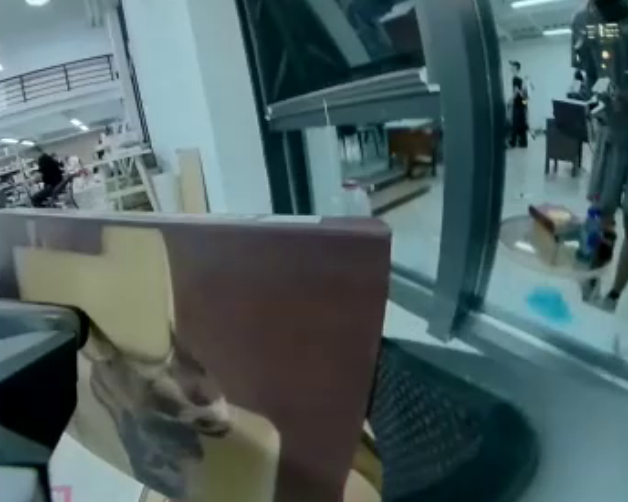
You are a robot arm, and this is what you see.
Operator: nearer the camera? the point at (x=223, y=333) or the point at (x=245, y=19)
Robot: the point at (x=223, y=333)
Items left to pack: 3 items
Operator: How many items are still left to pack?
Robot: There are 3 items left to pack.
Operator: Where along the depth axis is the point at (x=307, y=188), counting from the camera? I need it in cm. Roughly is fine.
Robot: 148 centimetres
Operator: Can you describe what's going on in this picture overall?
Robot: A flat brown object with yellow shapes and a dark picture on it fills much of the foreground, close to a black gripper. Behind it are dark-framed glass panes, with a bright, spacious room beyond. A few people and some furniture can be seen in the background.
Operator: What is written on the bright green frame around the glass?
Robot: The frame is dark grey, not bright green.
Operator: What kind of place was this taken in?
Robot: It looks like a large, bright indoor space with white walls and glass panes.
Operator: depth of the point at (x=216, y=6)
I need it in cm. Roughly is fine.
Robot: 88 centimetres
